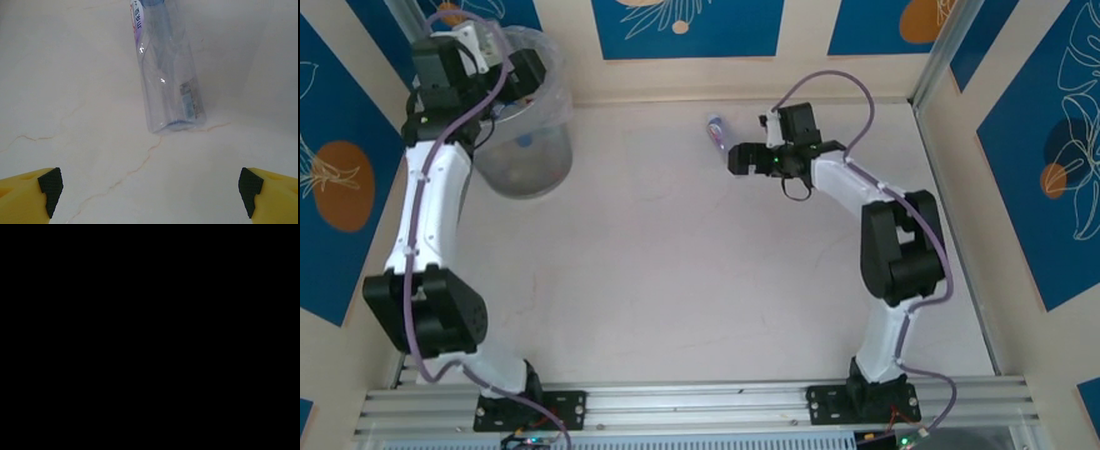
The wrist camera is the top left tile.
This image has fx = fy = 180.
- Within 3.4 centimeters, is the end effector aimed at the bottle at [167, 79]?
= Yes.
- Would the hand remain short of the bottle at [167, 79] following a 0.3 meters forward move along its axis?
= No.
